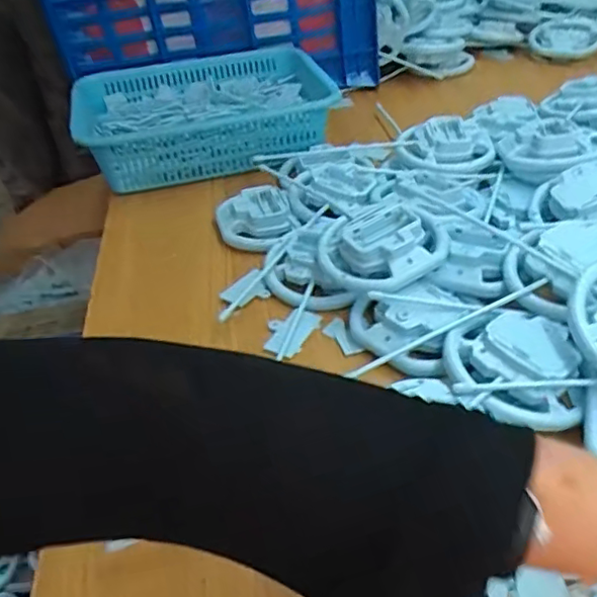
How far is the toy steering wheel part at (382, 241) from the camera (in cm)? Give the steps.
Edges: (317, 247), (448, 247)
Real size ≈ 10.8 cm
Size in the image = 448 − 317 = 131 px
Focal length ≈ 610 px
Depth = focal length × real size / size in the image = 610 × 10.8 / 131 = 50.3 cm
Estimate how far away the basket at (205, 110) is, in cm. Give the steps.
Edges: (73, 138), (342, 96)
Real size ≈ 33.3 cm
Size in the image = √((342 − 73)² + (138 − 96)²) = 272 px
Depth = focal length × real size / size in the image = 610 × 33.3 / 272 = 74.7 cm
